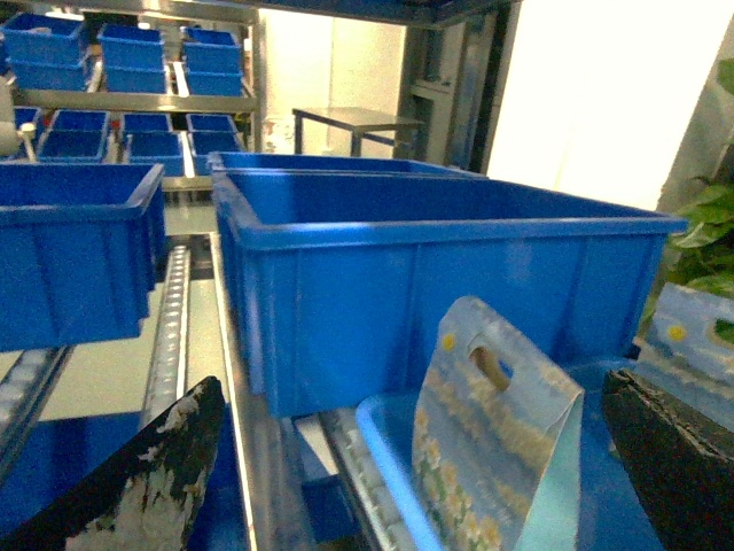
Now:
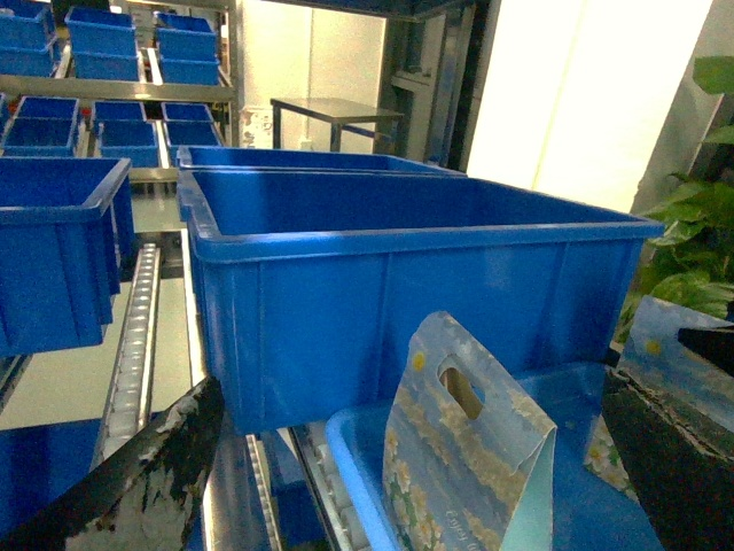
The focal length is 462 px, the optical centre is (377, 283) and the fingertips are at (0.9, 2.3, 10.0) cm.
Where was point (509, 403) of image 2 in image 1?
[536, 374]
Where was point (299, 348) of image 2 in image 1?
[333, 334]
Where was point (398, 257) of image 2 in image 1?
[426, 248]
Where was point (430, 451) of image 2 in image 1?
[460, 427]
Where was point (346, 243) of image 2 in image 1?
[378, 233]
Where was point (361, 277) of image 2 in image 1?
[391, 267]
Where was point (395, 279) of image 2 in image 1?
[422, 270]
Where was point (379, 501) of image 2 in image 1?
[408, 480]
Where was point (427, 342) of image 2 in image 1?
[456, 324]
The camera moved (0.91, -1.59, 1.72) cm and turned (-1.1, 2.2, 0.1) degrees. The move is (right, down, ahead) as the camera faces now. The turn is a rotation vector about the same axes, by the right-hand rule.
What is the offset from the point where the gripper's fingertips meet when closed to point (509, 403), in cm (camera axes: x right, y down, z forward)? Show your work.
In image 1: (536, 374)
Lens distortion: small
Without the rotation = (536, 374) rotated by (1.1, -2.2, -0.1) degrees = (516, 364)
Disparity in y = 364 - 403 = -39 px
Pixels from centre = 364 - 283 = 81 px
Depth = (focal length × move down - pixels from centre × move ahead) / disparity = (462 × (-1.59) - 81 × 1.72) / (-39) = (-734.58 - 139.32) / (-39) = -873.9 / (-39) = 22.4 cm
Right of the camera = (x - centre x) × depth / focal length = (509 - 377) × 22.4 / 462 = 6.4 cm
Down from the camera = (y - centre y) × depth / focal length = (403 - 283) × 22.4 / 462 = 5.8 cm
Offset = (right, down, depth) - fingertips = (6.4, 5.8, 22.4) - (0.9, 2.3, 10.0) = (5.5, 3.5, 12.4) cm
Between the fingers? no
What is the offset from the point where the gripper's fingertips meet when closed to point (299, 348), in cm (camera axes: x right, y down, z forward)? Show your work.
In image 1: (333, 334)
Lens distortion: small
Without the rotation = (333, 334) rotated by (1.1, -2.2, -0.1) degrees = (315, 325)
Disparity in y = 325 - 348 = -23 px
Pixels from centre = 325 - 283 = 42 px
Depth = (focal length × move down - pixels from centre × move ahead) / disparity = (462 × (-1.59) - 42 × 1.72) / (-23) = (-734.58 - 72.24) / (-23) = -806.82 / (-23) = 35.1 cm
Right of the camera = (x - centre x) × depth / focal length = (299 - 377) × 35.1 / 462 = -5.9 cm
Down from the camera = (y - centre y) × depth / focal length = (348 - 283) × 35.1 / 462 = 4.9 cm
Offset = (right, down, depth) - fingertips = (-5.9, 4.9, 35.1) - (0.9, 2.3, 10.0) = (-6.8, 2.6, 25.1) cm
Between the fingers? no
